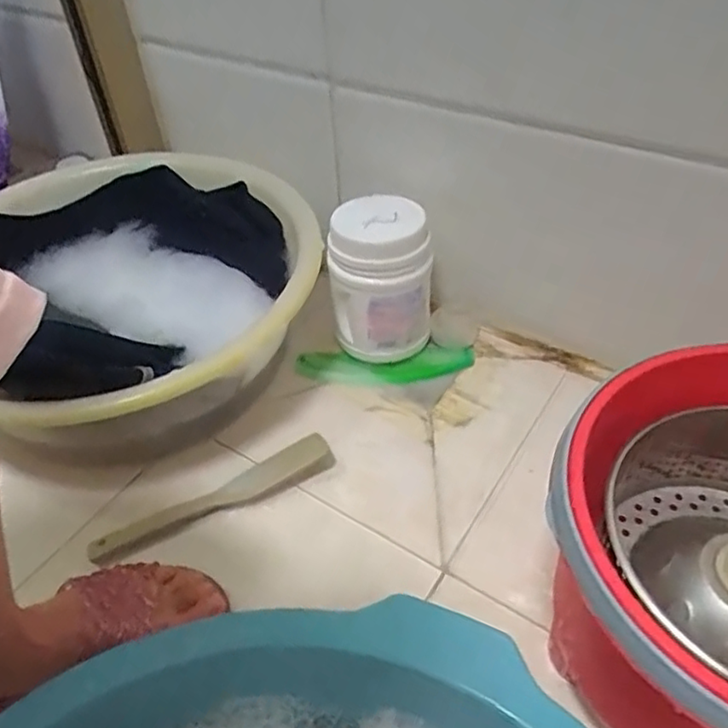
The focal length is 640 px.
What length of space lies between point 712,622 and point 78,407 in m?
0.481

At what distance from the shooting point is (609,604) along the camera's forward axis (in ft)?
1.012

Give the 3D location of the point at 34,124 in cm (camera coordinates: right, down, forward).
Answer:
(-51.5, -37.4, 100.2)

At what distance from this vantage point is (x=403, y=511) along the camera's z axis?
1.957 ft

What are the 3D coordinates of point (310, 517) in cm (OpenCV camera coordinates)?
(-4.9, 14.2, 59.4)

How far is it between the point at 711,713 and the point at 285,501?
15.52 inches

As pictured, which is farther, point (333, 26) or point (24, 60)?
point (24, 60)

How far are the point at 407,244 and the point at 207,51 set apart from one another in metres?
0.361

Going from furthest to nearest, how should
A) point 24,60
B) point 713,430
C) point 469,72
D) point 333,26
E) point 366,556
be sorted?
point 24,60, point 333,26, point 366,556, point 469,72, point 713,430

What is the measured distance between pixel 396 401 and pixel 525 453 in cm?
15.0

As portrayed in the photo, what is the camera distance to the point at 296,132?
2.435 feet

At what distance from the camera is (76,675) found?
1.016ft

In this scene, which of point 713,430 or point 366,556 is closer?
point 713,430

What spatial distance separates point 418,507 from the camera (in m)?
0.599

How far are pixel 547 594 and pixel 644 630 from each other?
22.0 centimetres

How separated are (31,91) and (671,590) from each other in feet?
3.455

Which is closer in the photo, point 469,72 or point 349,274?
point 469,72

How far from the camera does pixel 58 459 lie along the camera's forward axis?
0.620 metres

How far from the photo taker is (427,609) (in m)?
0.324

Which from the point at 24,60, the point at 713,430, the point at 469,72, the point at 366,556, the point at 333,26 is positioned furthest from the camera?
the point at 24,60

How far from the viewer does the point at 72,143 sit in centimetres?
99.0

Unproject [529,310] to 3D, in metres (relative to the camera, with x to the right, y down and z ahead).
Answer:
(0.206, -0.066, 0.795)

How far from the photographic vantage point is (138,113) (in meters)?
0.833
